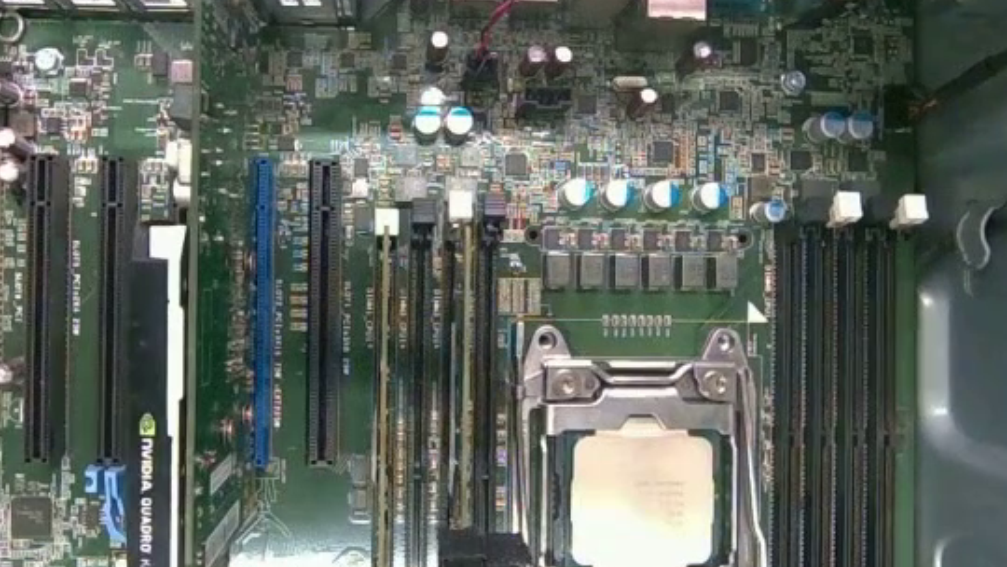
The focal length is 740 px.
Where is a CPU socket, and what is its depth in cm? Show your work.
Pixel: (636, 504)
Opposite edges: (523, 473), (758, 477)
Size in the image = √((758 − 523)² + (477 − 473)²) = 235 px
Physical size ≈ 7.3 cm
Distance from the camera = focal length × physical size / size in the image = 740 × 7.3 / 235 = 23.0 cm
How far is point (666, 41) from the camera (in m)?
0.219
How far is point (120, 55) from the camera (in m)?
0.223
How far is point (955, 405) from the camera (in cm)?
22.4
